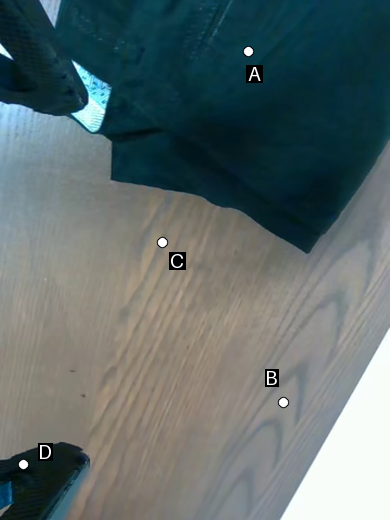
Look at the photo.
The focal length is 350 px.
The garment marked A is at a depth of 25.5 cm.
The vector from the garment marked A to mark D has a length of 27.4 cm.
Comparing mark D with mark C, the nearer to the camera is mark D.
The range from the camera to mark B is 47.9 cm.
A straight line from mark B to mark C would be 29.0 cm long.
